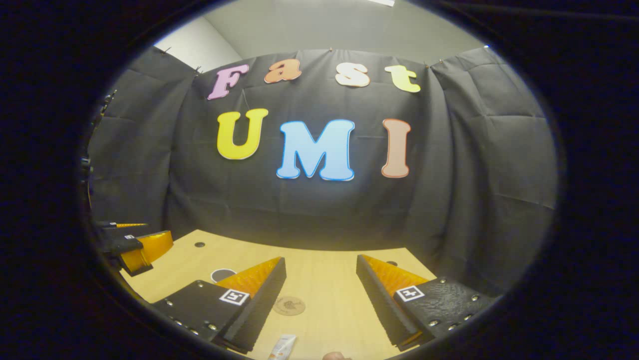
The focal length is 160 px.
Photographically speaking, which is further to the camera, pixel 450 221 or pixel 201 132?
pixel 201 132

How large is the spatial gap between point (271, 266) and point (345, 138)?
67.8 centimetres

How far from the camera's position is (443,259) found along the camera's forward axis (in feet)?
1.818

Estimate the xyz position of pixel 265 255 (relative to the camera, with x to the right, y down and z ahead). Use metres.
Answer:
(-0.226, 0.334, 0.579)

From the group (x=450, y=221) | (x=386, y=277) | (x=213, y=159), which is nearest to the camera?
(x=386, y=277)

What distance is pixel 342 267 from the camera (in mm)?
535

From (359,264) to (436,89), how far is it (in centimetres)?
117.4

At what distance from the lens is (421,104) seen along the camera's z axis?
66.7 cm

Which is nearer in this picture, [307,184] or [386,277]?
[386,277]

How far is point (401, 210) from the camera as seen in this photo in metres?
0.677

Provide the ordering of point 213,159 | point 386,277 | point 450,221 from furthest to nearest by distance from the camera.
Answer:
1. point 213,159
2. point 450,221
3. point 386,277

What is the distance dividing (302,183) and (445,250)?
83.8cm

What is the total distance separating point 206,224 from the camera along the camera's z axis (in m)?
0.752

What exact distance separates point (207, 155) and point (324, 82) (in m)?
0.809

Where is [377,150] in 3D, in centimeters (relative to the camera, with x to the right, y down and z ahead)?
(26.5, -17.8, 68.6)

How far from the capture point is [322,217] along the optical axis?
28.05 inches

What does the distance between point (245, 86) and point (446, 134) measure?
4.026 feet

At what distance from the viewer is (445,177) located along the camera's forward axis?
2.067 ft

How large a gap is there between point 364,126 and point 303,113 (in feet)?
1.016

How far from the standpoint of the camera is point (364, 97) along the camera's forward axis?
0.698 meters

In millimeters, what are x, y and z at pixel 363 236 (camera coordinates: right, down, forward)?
(205, 276, 695)

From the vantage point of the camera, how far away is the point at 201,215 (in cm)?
75.2

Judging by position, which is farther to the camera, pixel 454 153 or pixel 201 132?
pixel 201 132
